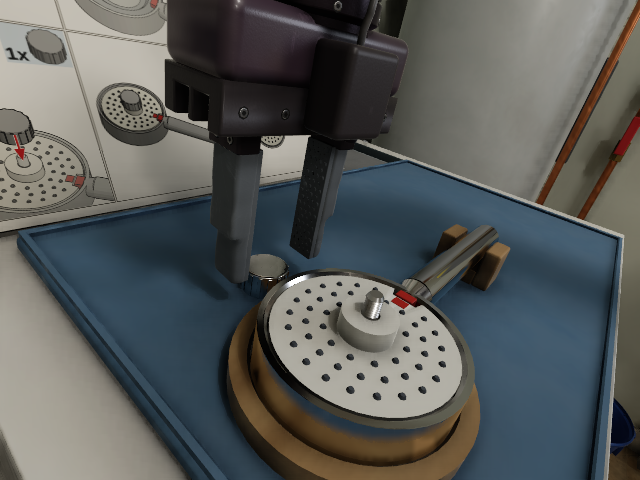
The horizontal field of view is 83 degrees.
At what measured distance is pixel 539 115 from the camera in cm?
82.8

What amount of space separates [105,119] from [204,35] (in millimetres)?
210

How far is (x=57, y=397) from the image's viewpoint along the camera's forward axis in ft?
0.504

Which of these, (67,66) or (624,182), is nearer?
(67,66)

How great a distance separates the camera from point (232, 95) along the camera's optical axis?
13.0cm

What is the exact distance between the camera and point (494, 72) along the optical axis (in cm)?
79.4

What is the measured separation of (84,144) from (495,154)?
2.789 feet

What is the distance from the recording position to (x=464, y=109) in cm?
84.1

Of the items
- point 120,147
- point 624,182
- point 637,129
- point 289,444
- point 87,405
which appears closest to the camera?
point 289,444

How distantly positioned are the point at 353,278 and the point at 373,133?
82 mm

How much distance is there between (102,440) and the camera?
0.142 meters

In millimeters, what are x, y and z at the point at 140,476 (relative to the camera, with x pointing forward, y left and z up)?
(134, 66, -87)

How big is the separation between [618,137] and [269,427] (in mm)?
1428

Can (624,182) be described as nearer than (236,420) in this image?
No

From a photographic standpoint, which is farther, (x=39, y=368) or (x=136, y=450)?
(x=39, y=368)

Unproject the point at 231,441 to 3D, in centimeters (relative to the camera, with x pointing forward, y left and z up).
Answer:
(14.1, 3.5, -7.9)

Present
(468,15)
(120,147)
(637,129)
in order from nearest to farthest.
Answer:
(120,147)
(468,15)
(637,129)

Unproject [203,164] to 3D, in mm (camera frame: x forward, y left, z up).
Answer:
(351, 113, 73)

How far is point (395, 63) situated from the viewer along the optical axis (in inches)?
5.96

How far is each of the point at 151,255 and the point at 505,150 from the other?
2.822 feet

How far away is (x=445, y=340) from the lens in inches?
6.80

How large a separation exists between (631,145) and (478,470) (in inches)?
53.92

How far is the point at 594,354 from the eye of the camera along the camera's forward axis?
0.779 feet
